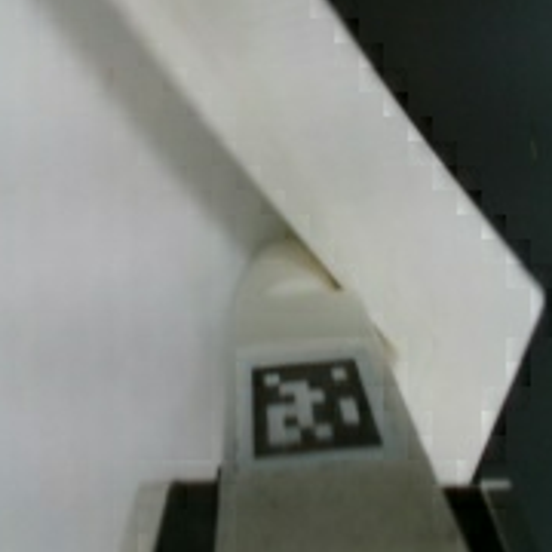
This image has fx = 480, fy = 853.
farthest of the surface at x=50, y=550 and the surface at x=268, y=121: the surface at x=50, y=550
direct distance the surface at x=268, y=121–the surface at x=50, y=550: 0.10 m
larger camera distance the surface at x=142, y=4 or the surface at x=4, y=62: the surface at x=4, y=62
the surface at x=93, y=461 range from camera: 0.14 m
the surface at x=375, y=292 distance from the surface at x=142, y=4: 0.06 m
